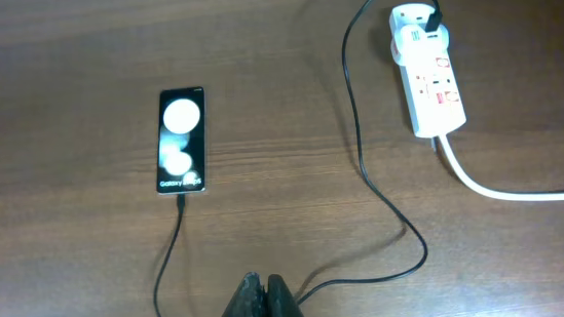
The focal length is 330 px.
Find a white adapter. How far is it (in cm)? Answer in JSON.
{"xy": [418, 46], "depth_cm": 44.7}
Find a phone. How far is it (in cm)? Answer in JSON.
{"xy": [181, 131], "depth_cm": 49.8}
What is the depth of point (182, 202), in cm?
47.1
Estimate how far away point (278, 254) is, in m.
0.440
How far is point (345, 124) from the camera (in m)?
0.484
